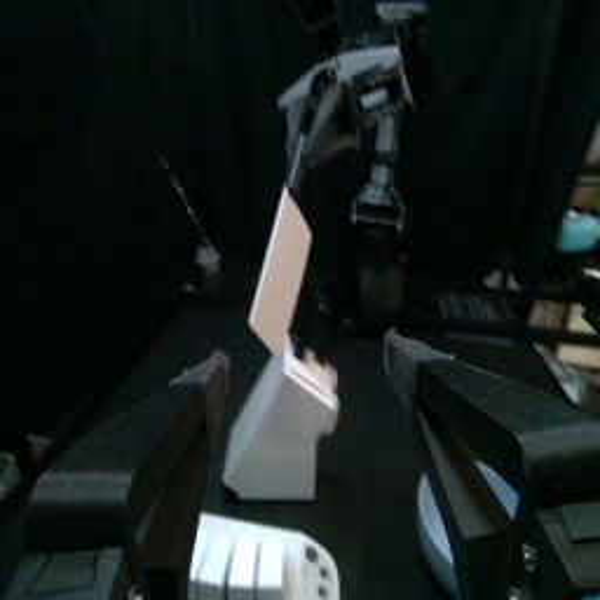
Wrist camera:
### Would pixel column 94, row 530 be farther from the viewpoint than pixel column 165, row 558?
No

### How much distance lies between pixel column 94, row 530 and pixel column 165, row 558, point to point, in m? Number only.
0.037

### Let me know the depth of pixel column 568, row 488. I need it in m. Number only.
0.072

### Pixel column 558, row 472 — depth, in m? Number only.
0.072

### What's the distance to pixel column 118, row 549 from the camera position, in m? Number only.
0.069

